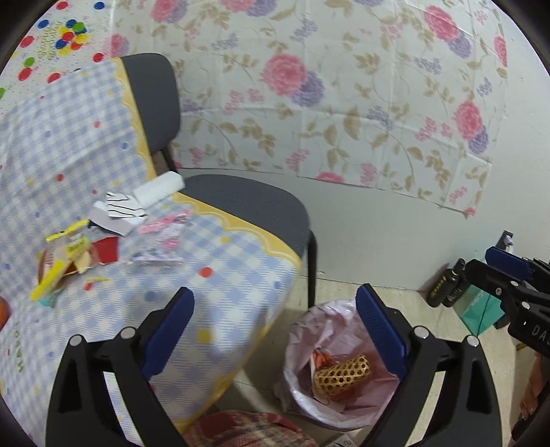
If you stretched a string from the spot at pixel (157, 153) straight to the spot at pixel (164, 246), how long would it be, in mm? Answer in a sentence. Between the spot at pixel (157, 153) and the spot at pixel (164, 246), the distance is 317 mm.
Depth to the spot at pixel (158, 75), please. (Unit: mm) Answer in a sentence. Seen from the camera, the spot at pixel (158, 75) lies at a depth of 337 mm.
In terms of depth, which comes first from the camera: the spot at pixel (157, 153) or the spot at pixel (227, 193)? Answer in a sentence. Between the spot at pixel (157, 153) and the spot at pixel (227, 193), the one more in the foreground is the spot at pixel (227, 193).
How far is the spot at pixel (164, 246) from me, looking through this camera, in mm? Answer in a sentence. The spot at pixel (164, 246) lies at roughly 240 mm from the camera.
Estimate the distance from the camera to the spot at pixel (289, 261). (Unit: mm) Answer in a sentence. In this image, the depth of the spot at pixel (289, 261) is roughly 259 mm.
Roughly how far is the spot at pixel (227, 193) from the spot at pixel (120, 179) in the actual scene, in mm? Answer in a sentence. The actual distance between the spot at pixel (227, 193) and the spot at pixel (120, 179) is close to 251 mm.
How far into the scene is the spot at pixel (120, 179), counting from the camera, in mm? Answer in a sentence. The range from the camera to the spot at pixel (120, 179) is 358 mm.
What's the z-distance of the spot at pixel (202, 204) from the camera, in mm? Answer in a sentence. From the viewpoint of this photo, the spot at pixel (202, 204) is 347 mm away.
